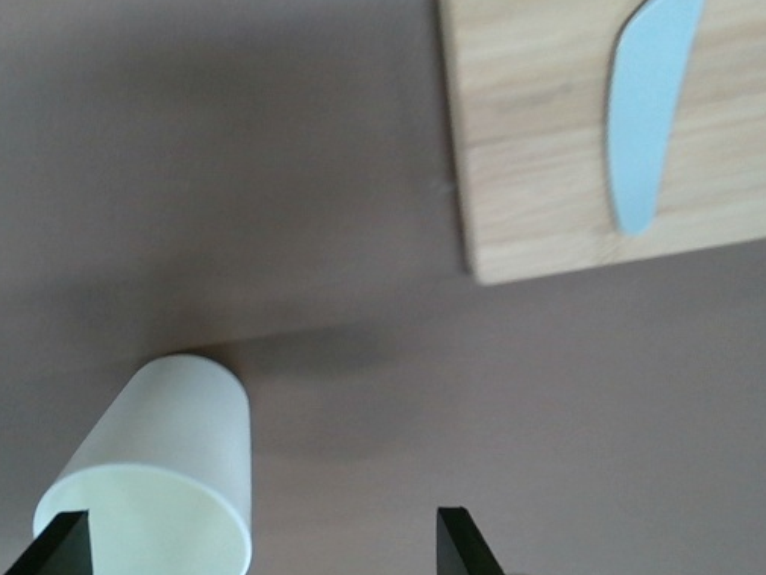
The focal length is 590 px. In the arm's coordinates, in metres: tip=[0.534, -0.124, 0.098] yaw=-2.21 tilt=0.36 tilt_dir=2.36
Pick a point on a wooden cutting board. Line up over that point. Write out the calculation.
Wooden cutting board: pixel (536, 9)
Spot straight below the gripper: (287, 333)
Gap right in the picture ≈ 0.082 m
Gap up in the picture ≈ 0.127 m
Picture right, in the arm's axes = (cos(yaw), sin(yaw)) = (cos(-2.21), sin(-2.21)) = (-0.597, -0.803)
Picture up, in the arm's axes = (-sin(yaw), cos(yaw)) = (0.803, -0.597)
Move = gap right * picture right + gap up * picture up = 0.082 * (-0.597, -0.803) + 0.127 * (0.803, -0.597) = (0.053, -0.142) m
New position = tip + move = (0.534, -0.124) + (0.053, -0.142) = (0.587, -0.266) m
Distance to move = sqrt(0.053^2 + (-0.142)^2) = 0.152 m
Lined up to begin with (within 0.02 m)? 0.152 >= 0.02, so no
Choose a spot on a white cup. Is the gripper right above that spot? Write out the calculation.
White cup: pixel (152, 492)
Spot straight below the gripper: (287, 333)
Gap right in the picture ≈ -0.057 m
Gap up in the picture ≈ -0.060 m
Picture right, in the arm's axes = (cos(yaw), sin(yaw)) = (cos(-2.21), sin(-2.21)) = (-0.597, -0.803)
Picture up, in the arm's axes = (-sin(yaw), cos(yaw)) = (0.803, -0.597)
Move = gap right * picture right + gap up * picture up = -0.057 * (-0.597, -0.803) + (-0.060) * (0.803, -0.597) = (-0.014, 0.082) m
New position = tip + move = (0.534, -0.124) + (-0.014, 0.082) = (0.520, -0.042) m
Distance to move = sqrt((-0.014)^2 + 0.082^2) = 0.083 m
Lined up (within 0.02 m)? 0.083 >= 0.02, so no
